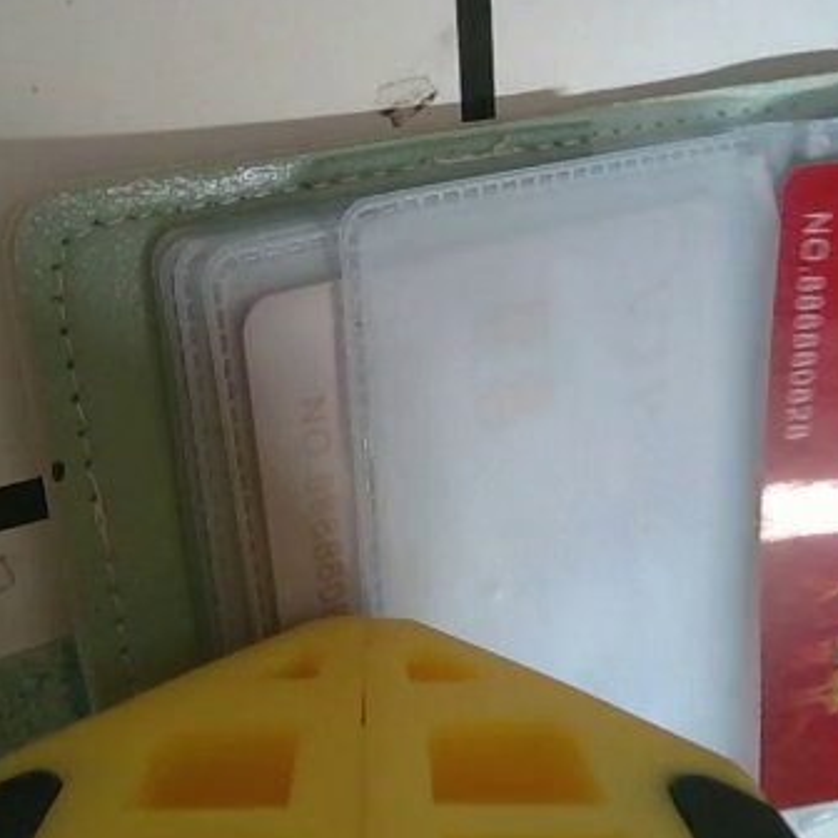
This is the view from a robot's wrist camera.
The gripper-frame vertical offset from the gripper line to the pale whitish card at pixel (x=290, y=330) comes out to 32mm up.
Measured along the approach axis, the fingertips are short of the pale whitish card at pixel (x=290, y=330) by 7mm.
